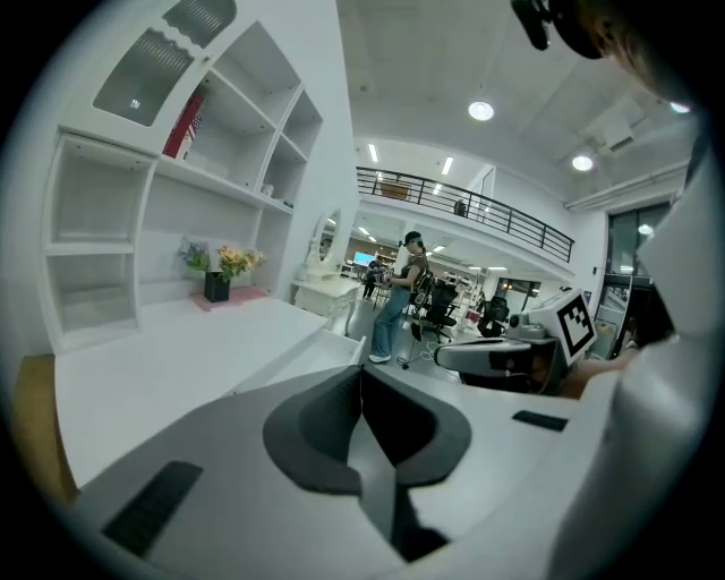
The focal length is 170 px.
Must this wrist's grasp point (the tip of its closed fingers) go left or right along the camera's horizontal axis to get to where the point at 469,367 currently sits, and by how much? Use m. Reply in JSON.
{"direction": "right", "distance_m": 0.107}

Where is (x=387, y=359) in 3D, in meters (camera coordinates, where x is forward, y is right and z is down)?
(2.126, 0.353, 0.977)

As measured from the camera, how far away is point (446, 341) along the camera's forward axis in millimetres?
3172

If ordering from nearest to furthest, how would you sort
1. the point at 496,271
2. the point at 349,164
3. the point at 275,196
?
the point at 275,196, the point at 349,164, the point at 496,271

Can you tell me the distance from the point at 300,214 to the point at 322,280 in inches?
30.32

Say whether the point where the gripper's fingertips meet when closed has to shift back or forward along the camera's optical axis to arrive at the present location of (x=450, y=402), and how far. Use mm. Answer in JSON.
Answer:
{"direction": "back", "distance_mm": 49}

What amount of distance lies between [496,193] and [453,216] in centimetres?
168.4

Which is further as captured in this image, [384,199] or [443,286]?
[384,199]

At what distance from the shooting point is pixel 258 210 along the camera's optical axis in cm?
91.1

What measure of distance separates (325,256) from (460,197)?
4.26m

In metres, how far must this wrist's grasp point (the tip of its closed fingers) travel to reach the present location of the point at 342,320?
2.64

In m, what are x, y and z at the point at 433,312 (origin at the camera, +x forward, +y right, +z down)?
(3.387, 1.508, 0.555)

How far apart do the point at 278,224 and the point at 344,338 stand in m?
0.76

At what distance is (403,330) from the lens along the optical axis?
3296 mm

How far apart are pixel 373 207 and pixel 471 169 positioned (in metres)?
3.50

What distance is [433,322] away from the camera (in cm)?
337.7

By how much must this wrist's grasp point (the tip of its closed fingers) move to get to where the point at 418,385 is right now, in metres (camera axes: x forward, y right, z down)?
(-0.032, 0.022, -0.002)

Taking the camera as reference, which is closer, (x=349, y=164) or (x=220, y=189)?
(x=220, y=189)

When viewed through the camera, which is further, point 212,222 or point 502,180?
point 502,180

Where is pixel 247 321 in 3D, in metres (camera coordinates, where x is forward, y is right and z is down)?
(0.626, -0.471, 0.148)

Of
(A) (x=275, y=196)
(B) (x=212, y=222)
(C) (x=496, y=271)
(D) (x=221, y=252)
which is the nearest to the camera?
(D) (x=221, y=252)

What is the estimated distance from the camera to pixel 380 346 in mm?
2125

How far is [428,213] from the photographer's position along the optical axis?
13.234ft

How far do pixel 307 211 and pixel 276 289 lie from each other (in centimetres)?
81.8

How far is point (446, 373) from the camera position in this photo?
2063mm

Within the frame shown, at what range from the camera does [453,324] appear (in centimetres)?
326.4

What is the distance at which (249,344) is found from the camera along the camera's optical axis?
492mm
